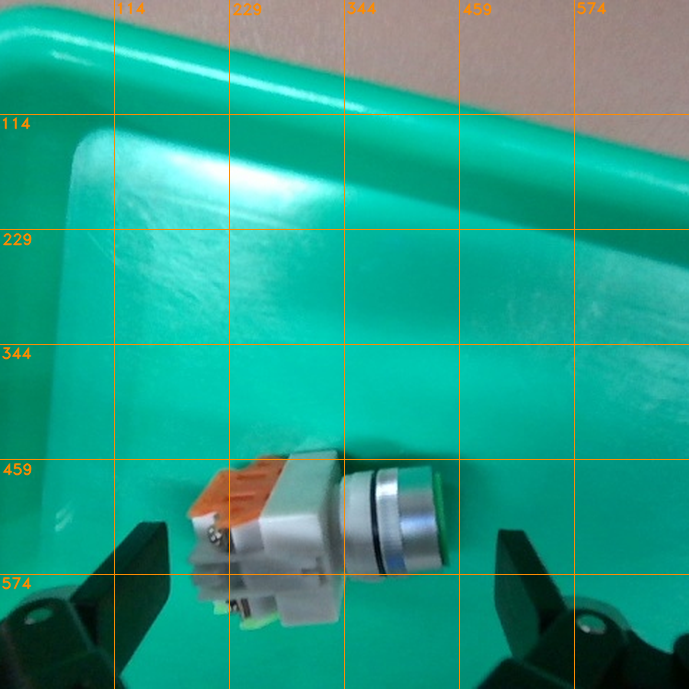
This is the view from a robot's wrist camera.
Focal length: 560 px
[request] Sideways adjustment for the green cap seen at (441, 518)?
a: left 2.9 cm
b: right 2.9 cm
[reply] b: right 2.9 cm
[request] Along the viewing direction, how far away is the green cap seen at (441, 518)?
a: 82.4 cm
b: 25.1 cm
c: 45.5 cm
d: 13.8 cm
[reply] d: 13.8 cm
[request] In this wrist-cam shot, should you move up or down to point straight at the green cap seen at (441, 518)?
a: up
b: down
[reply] a: up
